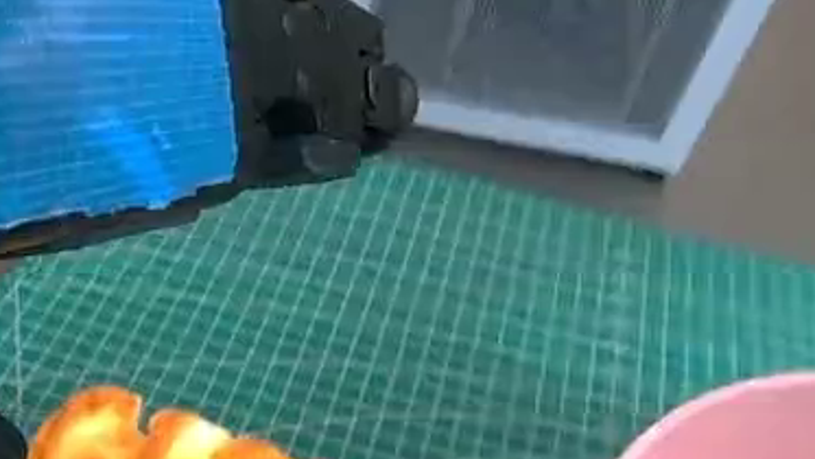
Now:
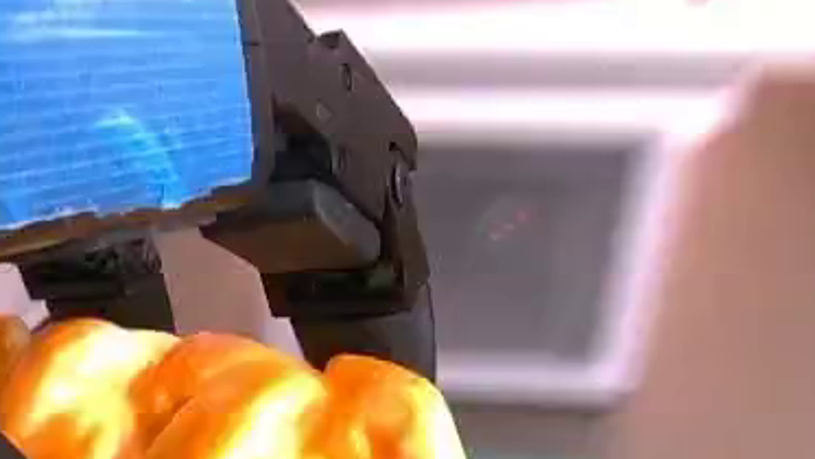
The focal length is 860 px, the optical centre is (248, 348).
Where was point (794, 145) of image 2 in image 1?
out of view
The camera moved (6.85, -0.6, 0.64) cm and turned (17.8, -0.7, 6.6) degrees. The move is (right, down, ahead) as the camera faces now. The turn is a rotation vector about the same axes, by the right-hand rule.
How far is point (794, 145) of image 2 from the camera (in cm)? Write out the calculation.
In image 1: out of view, so can't triangulate
Depth ≈ 237.1 cm
